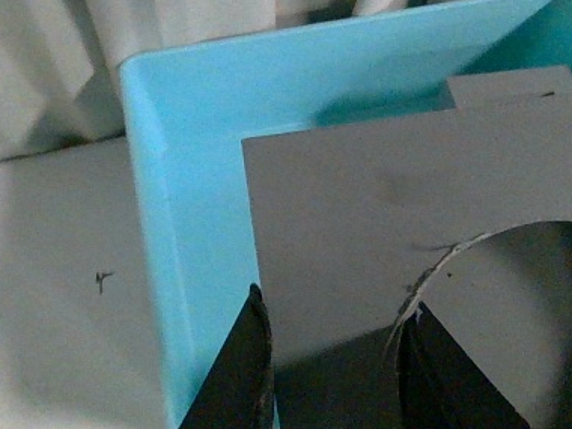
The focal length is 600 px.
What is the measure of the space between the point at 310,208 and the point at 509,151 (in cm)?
3.3

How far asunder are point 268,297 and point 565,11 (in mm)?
390

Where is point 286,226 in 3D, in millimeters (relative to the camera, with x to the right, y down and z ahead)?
(0, 2, 98)

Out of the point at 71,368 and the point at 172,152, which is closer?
the point at 71,368

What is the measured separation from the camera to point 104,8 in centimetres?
31.0

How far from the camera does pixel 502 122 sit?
0.322 feet

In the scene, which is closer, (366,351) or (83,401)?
(366,351)

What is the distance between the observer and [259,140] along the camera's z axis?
0.333ft

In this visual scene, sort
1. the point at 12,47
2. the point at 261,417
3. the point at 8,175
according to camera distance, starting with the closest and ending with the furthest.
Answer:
the point at 261,417, the point at 12,47, the point at 8,175

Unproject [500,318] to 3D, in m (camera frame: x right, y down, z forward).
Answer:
(0.038, 0.018, 0.110)

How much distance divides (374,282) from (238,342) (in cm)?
2.4

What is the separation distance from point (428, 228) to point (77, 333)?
343 mm

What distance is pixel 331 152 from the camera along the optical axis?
3.92 inches

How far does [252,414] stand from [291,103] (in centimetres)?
37.2

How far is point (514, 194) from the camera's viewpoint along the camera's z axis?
97 mm

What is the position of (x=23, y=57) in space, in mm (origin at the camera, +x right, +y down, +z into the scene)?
(-153, -91, 338)

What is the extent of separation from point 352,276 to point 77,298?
342 millimetres

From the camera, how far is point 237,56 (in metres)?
0.370

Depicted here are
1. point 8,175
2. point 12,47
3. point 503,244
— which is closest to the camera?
point 503,244

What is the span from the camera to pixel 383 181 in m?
0.098

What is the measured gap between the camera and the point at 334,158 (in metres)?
0.099

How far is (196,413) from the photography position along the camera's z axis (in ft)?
0.239
